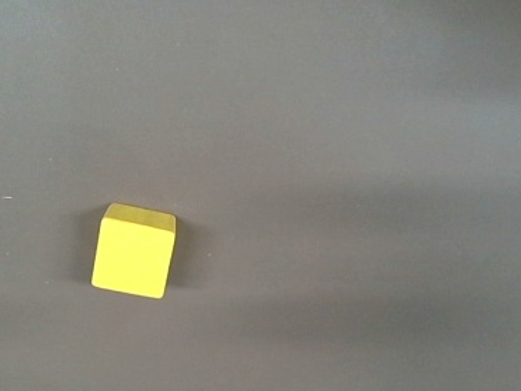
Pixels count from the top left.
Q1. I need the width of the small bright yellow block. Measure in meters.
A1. 0.050

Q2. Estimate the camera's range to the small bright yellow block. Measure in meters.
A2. 0.366

